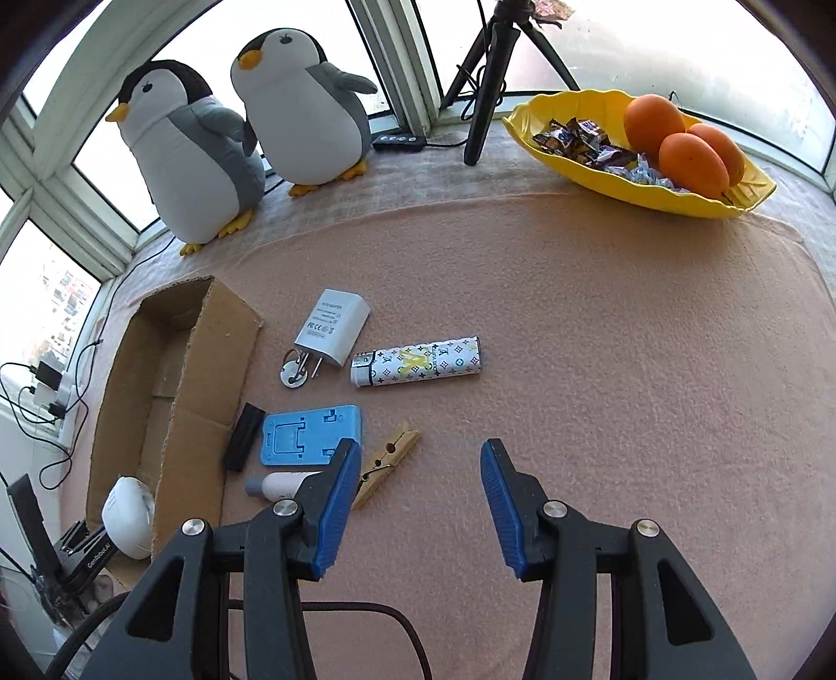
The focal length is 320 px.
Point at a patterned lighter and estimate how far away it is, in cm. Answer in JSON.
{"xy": [445, 357], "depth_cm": 19.0}
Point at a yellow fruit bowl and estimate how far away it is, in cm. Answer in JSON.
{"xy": [529, 119], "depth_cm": 23.5}
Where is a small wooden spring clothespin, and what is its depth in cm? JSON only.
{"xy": [402, 440], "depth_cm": 17.7}
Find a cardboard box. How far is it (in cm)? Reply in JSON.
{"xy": [158, 391], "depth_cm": 26.2}
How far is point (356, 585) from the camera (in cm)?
15.7
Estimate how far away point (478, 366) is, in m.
0.185
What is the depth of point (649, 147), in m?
0.208
